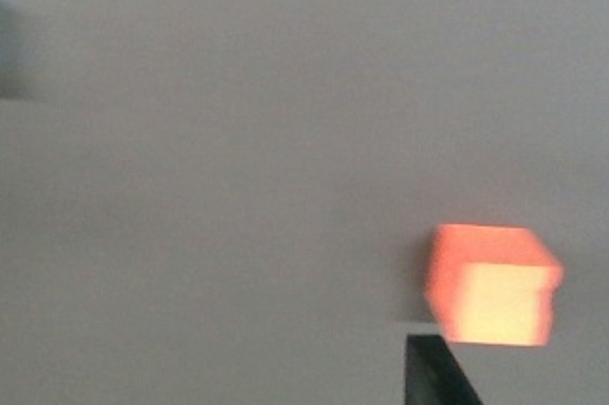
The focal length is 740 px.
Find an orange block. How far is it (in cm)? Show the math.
Pixel: (491, 280)
Edges: (427, 280), (554, 288)
Apparent size = √((554 - 427)² + (288 - 280)²) = 127 px
Actual size ≈ 9.3 cm
Distance from the camera = focal length · actual size / apparent size = 740 · 9.3 / 127 = 54.2 cm
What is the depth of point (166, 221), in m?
0.552
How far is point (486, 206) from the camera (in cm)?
55.0
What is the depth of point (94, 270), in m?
0.562
